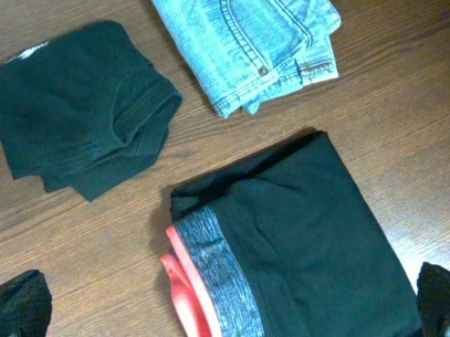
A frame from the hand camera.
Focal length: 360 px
The span of the teal garment at (83, 101) from edge to edge is 164 mm.
Measured point to point, the blue garment at (250, 17) and the black garment at (312, 250) are 231 mm apart.
